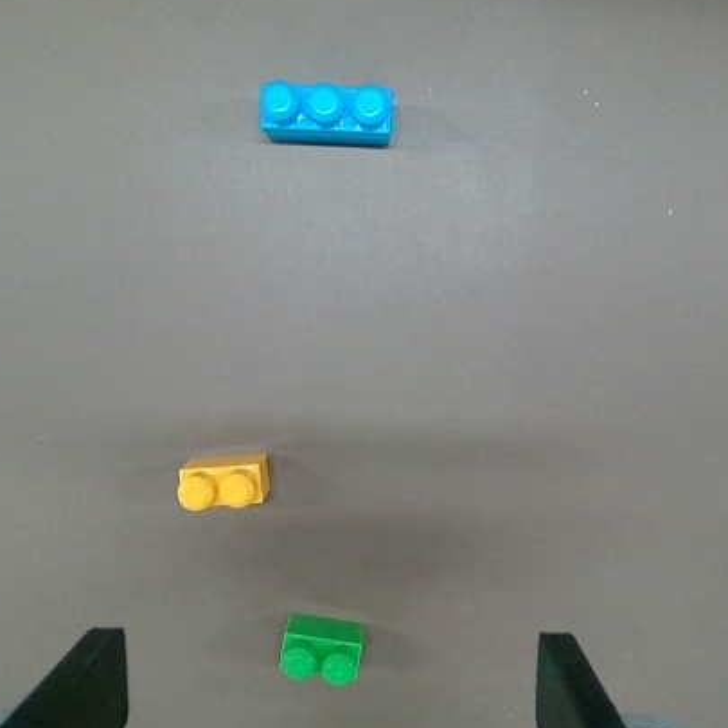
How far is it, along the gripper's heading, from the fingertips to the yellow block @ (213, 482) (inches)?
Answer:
Still 14.2 in.
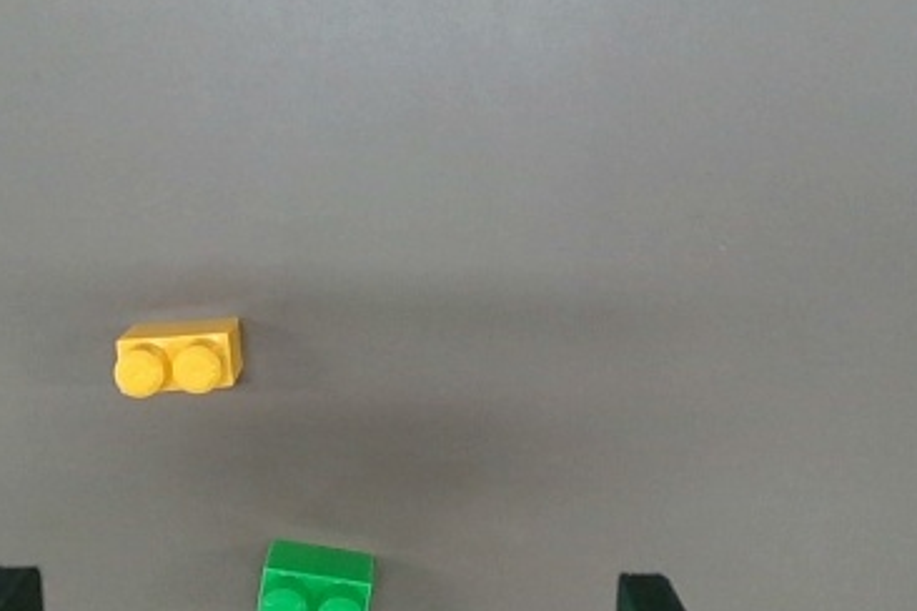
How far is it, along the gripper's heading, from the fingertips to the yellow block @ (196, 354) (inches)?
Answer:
Still 14.1 in.
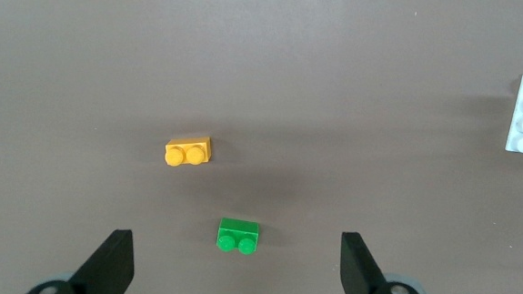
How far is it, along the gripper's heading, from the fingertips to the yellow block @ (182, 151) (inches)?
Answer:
Still 14.1 in.
